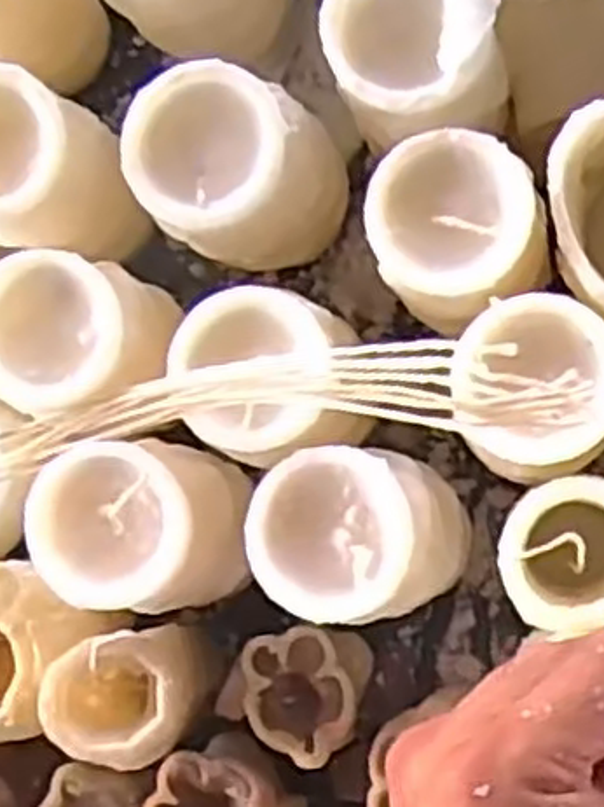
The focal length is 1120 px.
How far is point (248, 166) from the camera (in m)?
0.397
